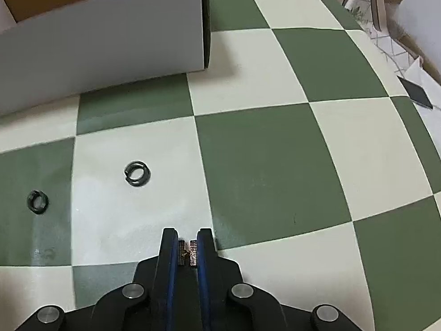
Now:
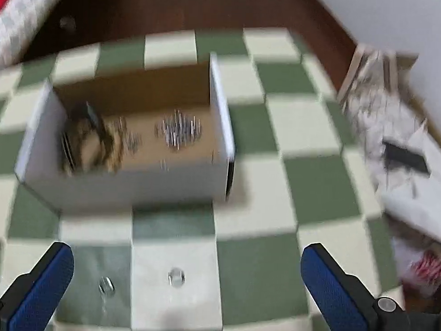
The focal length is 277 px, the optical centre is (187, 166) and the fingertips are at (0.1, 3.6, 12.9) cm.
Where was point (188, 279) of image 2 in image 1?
[155, 175]
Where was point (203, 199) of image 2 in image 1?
[173, 75]
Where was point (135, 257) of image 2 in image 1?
[78, 153]
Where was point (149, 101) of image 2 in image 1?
out of view
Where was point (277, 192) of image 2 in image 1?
[274, 61]
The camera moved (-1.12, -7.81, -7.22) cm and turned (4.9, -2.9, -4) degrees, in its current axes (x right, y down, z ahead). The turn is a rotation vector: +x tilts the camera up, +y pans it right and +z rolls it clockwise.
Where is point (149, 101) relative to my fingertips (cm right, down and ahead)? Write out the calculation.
In image 1: out of view, so can't triangulate
Estimated depth ≈ 29.8 cm
Right of the camera ≈ -4.2 cm
Down from the camera ≈ -7.2 cm
Offset = (right, down, depth) - fingertips = (-4.2, -7.2, 29.8) - (0.1, 3.6, 12.9) = (-4.3, -10.8, 16.9) cm
Between the fingers? no
